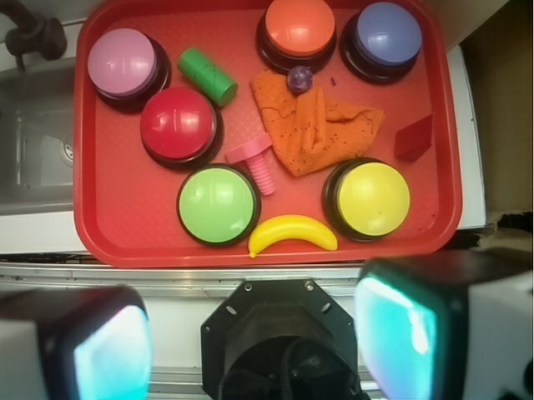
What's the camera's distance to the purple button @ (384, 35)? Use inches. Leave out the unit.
10.4
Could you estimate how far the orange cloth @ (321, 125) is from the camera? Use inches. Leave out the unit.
10.1
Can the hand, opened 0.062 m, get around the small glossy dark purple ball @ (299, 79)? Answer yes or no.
Yes
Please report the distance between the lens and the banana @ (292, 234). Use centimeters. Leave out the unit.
27.3
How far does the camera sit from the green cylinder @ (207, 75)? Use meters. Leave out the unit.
0.270
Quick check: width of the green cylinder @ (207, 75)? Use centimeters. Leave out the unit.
2.8
